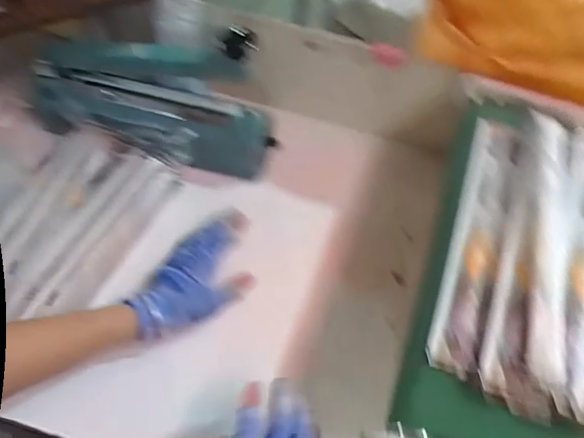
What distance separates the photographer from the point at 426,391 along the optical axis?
396mm

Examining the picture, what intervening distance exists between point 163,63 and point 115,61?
75 mm

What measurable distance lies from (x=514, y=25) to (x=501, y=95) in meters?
0.080

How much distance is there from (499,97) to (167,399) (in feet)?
1.829

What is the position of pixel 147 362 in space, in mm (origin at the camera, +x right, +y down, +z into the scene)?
(-187, 186, 636)

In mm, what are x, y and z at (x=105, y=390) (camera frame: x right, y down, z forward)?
(-241, 222, 633)

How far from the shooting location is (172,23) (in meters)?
0.664

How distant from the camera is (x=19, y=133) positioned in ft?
2.310

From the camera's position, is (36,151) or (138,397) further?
(36,151)

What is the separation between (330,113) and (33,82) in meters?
0.412

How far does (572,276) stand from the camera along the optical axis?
1.361 ft

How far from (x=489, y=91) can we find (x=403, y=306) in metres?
0.279

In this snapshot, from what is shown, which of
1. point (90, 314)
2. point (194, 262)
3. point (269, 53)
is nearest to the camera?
point (90, 314)

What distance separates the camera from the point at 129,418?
2.046 feet

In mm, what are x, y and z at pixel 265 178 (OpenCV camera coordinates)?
(-38, -57, 694)

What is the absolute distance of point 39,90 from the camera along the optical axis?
65.2cm

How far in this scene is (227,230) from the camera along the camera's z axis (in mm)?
582

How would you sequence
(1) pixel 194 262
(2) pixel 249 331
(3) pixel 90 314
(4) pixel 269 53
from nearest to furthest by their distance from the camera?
1. (3) pixel 90 314
2. (1) pixel 194 262
3. (2) pixel 249 331
4. (4) pixel 269 53

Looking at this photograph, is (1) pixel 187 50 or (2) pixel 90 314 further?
(1) pixel 187 50

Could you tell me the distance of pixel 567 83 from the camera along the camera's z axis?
1.920 ft

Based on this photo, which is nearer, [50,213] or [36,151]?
[50,213]

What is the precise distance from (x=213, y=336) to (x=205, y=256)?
128 mm

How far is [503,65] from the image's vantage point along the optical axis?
0.584 m
